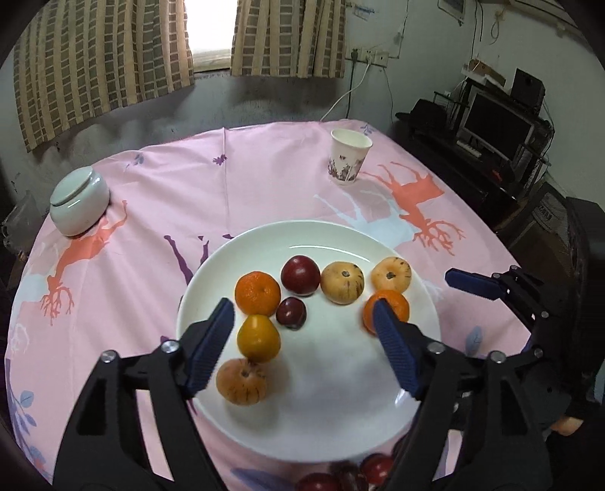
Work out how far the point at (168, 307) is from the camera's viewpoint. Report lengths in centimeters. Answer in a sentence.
Relative to the camera, the point at (168, 307) sits at a depth of 21.9 centimeters.
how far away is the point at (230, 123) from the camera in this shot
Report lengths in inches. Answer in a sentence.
The point at (230, 123) appears at a camera distance of 35.7 inches.
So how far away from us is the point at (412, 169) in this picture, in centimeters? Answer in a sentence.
Along the camera's viewing axis, the point at (412, 169) is 43.6 centimeters out.
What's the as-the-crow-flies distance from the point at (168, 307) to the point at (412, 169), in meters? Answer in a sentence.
The point at (168, 307) and the point at (412, 169) are 0.493 meters apart.
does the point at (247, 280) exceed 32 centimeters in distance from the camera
No
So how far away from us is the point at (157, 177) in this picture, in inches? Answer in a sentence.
The z-distance from the camera to the point at (157, 177) is 14.6 inches.
